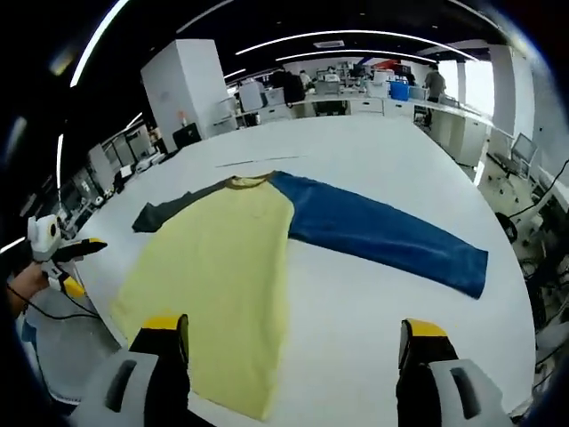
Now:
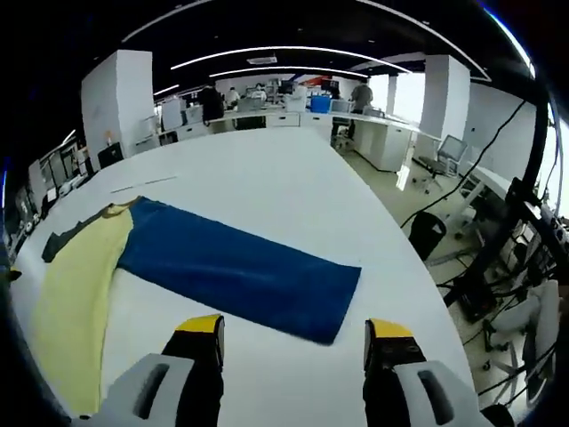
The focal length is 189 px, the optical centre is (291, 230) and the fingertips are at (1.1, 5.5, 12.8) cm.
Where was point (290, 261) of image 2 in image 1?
[445, 241]
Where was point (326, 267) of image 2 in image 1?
[469, 248]
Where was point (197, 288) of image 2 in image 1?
[383, 257]
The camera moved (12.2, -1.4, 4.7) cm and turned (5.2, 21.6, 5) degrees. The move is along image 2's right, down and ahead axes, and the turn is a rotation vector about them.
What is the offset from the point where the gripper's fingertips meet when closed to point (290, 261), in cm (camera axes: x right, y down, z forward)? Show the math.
Same point in image 1: (445, 241)
Lens distortion: too large to triangulate
Estimated depth ≈ 19.7 cm
Right of the camera = (x - centre x) · depth / focal length = (290 - 291) · 19.7 / 189 = -0.1 cm
Down from the camera = (y - centre y) · depth / focal length = (261 - 230) · 19.7 / 189 = 3.2 cm
From the fingertips = (right, down, depth) - fingertips = (-0.1, 3.2, 19.7) - (1.1, 5.5, 12.8) = (-1.2, -2.3, 6.9) cm
Is that point where the fingertips would close? no
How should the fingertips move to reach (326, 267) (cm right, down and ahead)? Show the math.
Same point in image 1: (469, 248)
Lens distortion: too large to triangulate
Estimated depth ≈ 19.0 cm
Right of the camera ≈ 3.7 cm
Down from the camera ≈ 3.8 cm
From the fingertips = (right, down, depth) - fingertips = (3.7, 3.8, 19.0) - (1.1, 5.5, 12.8) = (2.6, -1.7, 6.2) cm
Is that point where the fingertips would close? no
